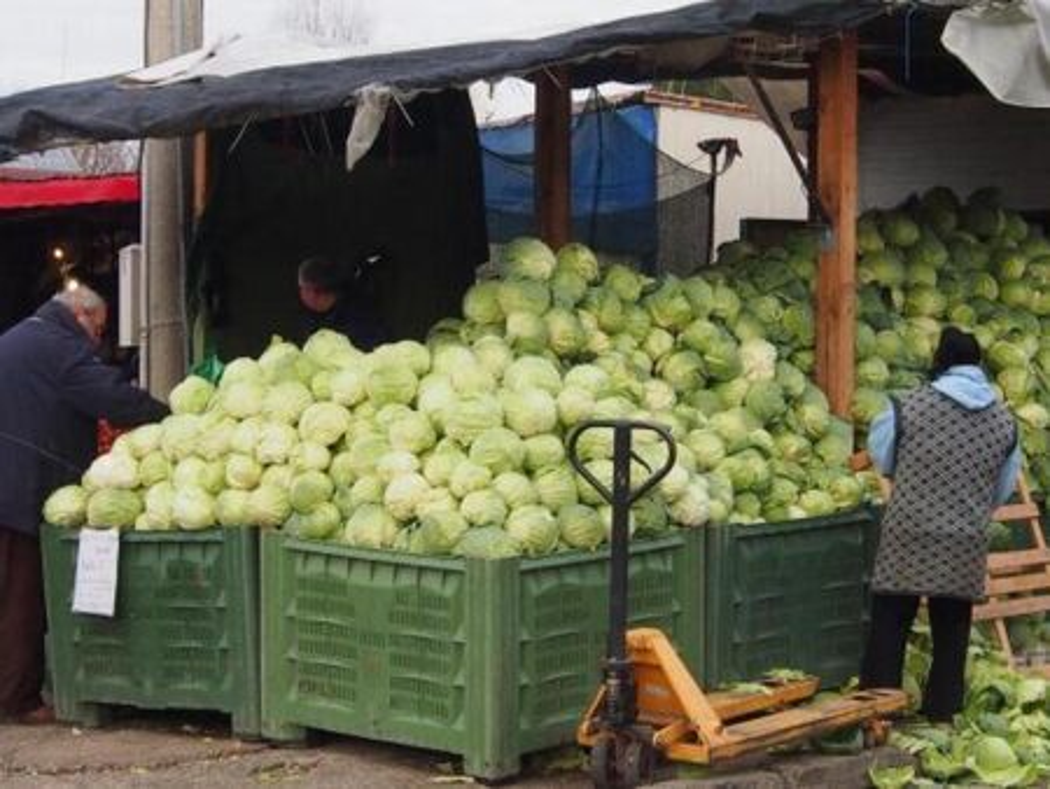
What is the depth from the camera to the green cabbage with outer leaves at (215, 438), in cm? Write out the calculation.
Edges: (223, 417), (209, 460)
True size across the line of sight ≈ 17.6 cm
Size in pixels = √((223 - 209)² + (460 - 417)²) = 45 px
Focal length ≈ 1820 px
Distance = focal length × true size / size in pixels = 1820 × 17.6 / 45 = 711.8 cm
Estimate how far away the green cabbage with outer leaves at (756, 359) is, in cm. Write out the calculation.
Edges: (758, 338), (758, 380)
True size across the line of sight ≈ 18.4 cm
Size in pixels = 380 - 338 = 42 px
Distance = focal length × true size / size in pixels = 1820 × 18.4 / 42 = 797.3 cm
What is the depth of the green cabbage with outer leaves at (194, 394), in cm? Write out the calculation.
Edges: (169, 395), (213, 395)
True size across the line of sight ≈ 18.3 cm
Size in pixels = 213 - 169 = 44 px
Distance = focal length × true size / size in pixels = 1820 × 18.3 / 44 = 757.0 cm
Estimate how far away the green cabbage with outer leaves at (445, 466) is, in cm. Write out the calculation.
Edges: (426, 479), (459, 448)
True size across the line of sight ≈ 16.4 cm
Size in pixels = √((459 - 426)² + (479 - 448)²) = 45 px
Distance = focal length × true size / size in pixels = 1820 × 16.4 / 45 = 663.3 cm
